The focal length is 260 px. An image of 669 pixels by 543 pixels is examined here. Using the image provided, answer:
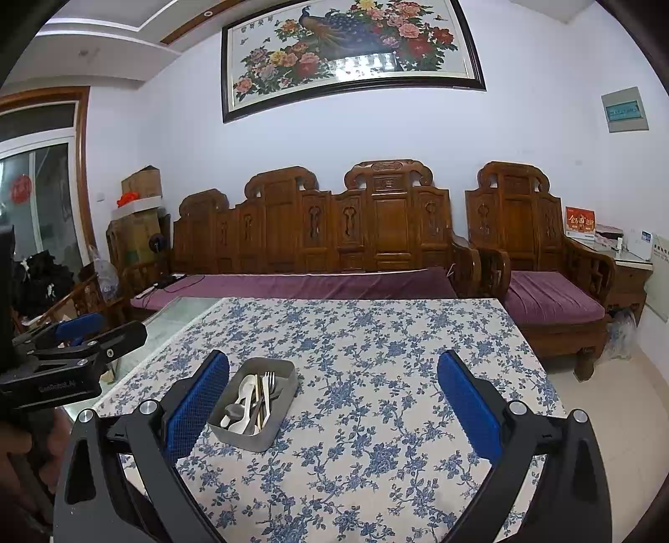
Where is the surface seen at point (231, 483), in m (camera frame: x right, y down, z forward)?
(-0.163, 0.323, 0.296)

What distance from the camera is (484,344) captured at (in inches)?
22.21

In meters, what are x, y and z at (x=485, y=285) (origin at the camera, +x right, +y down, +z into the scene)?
(0.674, 0.017, 1.001)

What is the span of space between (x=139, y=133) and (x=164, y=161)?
1.991ft

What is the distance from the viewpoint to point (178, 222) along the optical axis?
1861 millimetres

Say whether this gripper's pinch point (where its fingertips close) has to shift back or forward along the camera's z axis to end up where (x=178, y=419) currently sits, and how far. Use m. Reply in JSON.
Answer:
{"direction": "back", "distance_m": 0.060}

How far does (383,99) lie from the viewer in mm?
1253

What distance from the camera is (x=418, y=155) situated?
4.357 ft

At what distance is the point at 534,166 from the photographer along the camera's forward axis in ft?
3.636

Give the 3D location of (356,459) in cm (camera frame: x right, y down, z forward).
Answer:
(3.7, 28.4, 34.2)

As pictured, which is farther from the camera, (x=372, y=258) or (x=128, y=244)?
(x=128, y=244)

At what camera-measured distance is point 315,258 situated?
1.578m

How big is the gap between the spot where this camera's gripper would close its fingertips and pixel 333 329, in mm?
614

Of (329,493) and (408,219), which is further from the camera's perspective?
(408,219)

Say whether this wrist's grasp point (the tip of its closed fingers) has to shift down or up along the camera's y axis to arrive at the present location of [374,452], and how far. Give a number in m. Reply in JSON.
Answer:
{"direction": "down", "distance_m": 0.242}

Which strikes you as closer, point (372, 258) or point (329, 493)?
point (329, 493)

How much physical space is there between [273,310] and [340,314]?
0.801 feet

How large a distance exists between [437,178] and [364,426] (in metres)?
1.396

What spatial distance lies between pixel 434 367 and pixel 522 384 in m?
0.213

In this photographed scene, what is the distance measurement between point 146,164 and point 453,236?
2.688 meters

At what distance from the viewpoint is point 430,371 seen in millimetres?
514

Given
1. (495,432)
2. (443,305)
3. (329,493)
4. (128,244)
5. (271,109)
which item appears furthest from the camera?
(128,244)

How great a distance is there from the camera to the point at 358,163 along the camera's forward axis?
4.714ft

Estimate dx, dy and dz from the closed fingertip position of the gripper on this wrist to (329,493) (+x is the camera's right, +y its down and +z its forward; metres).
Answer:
(-0.006, 0.275, 0.154)

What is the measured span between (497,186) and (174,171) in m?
2.452

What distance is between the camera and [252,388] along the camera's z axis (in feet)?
1.637

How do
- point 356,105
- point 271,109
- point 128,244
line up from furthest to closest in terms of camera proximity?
point 128,244 → point 271,109 → point 356,105
